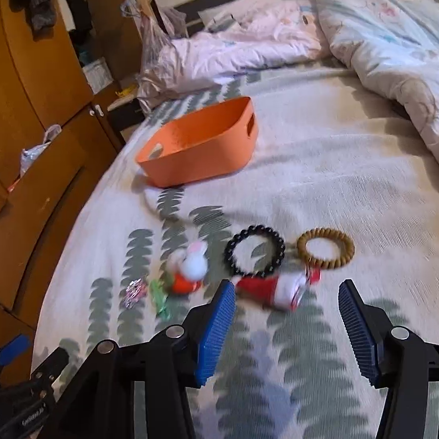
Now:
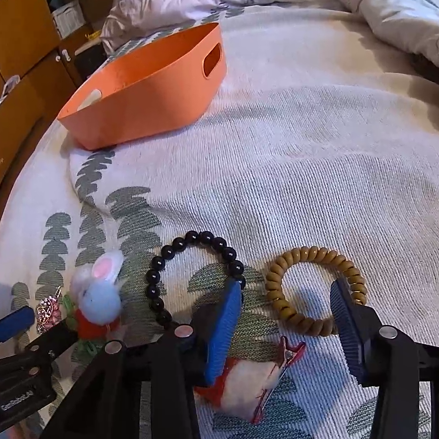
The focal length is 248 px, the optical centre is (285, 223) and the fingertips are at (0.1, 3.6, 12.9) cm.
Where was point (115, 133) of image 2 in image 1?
[183, 176]
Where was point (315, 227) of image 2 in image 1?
[323, 217]
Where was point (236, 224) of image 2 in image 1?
[278, 219]
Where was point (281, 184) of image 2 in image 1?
[302, 197]
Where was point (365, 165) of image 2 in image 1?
[350, 181]
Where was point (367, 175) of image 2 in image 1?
[351, 187]
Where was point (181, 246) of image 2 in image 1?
[245, 234]
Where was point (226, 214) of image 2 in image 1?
[272, 214]
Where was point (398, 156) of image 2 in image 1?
[371, 174]
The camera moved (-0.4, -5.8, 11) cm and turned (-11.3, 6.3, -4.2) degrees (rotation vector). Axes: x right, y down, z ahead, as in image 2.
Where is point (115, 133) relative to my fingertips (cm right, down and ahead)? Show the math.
Match in image 1: (183, 176)
Lens distortion: too large to triangulate
Depth by eye ≈ 19.5 cm
Right of the camera ≈ -17.1 cm
Down from the camera ≈ -9.1 cm
Offset = (right, down, depth) - fingertips = (-17.1, -9.1, 19.5) - (0.1, 3.6, 12.9) = (-17.2, -12.7, 6.6) cm
Between the fingers? no
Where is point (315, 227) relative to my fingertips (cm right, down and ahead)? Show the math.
Match in image 1: (323, 217)
Lens distortion: small
Without the rotation = (323, 217) rotated by (11.3, -6.3, 4.2) degrees = (298, 169)
Shift in y = 169 - 227 = -58 px
Pixels from centre = 169 - 223 = -54 px
Depth = (focal length × move down - pixels from centre × move ahead) / shift = (248 × (-5.8) - (-54) × 11) / (-58) = (-1438.4 - (-594)) / (-58) = -844.4 / (-58) = 14.6 cm
Right of the camera = (x - centre x) × depth / focal length = (315 - 285) × 14.6 / 248 = 1.8 cm
Down from the camera = (y - centre y) × depth / focal length = (227 - 223) × 14.6 / 248 = 0.2 cm
Offset = (right, down, depth) - fingertips = (1.8, 0.2, 14.6) - (0.1, 3.6, 12.9) = (1.7, -3.4, 1.7) cm
Between the fingers? no
